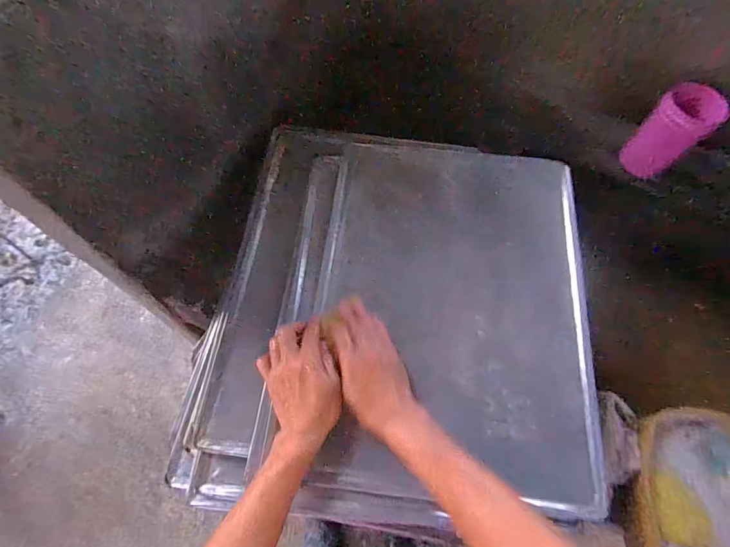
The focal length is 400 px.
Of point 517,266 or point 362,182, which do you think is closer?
point 517,266

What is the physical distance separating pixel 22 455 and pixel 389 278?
135.2 centimetres

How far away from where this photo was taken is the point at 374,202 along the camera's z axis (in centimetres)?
55.3

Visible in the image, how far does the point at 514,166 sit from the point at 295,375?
1.387 ft

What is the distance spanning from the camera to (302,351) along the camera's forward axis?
1.400 feet

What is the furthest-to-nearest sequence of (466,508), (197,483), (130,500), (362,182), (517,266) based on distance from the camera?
1. (130,500)
2. (362,182)
3. (517,266)
4. (197,483)
5. (466,508)

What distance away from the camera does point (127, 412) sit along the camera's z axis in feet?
4.10

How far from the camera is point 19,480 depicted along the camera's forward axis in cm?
115.0

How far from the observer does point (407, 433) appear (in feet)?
1.25

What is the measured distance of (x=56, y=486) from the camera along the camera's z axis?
115.2 cm

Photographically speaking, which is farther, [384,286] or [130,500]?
[130,500]

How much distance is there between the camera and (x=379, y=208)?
1.806 feet

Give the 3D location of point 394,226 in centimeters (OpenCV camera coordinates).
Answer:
(4.1, -6.5, 54.3)

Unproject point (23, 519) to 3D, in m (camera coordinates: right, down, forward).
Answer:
(-0.950, 0.685, 1.101)

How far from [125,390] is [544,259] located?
4.318ft

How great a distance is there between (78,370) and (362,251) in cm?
123.4

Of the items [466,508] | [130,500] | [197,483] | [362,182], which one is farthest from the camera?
[130,500]

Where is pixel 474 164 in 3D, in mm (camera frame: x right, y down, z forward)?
(163, -162, 588)

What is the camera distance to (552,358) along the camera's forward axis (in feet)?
1.52

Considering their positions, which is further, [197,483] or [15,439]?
[15,439]

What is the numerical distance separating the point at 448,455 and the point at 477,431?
0.09m

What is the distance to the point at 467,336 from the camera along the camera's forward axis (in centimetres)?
48.0

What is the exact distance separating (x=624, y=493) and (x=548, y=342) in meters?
0.22
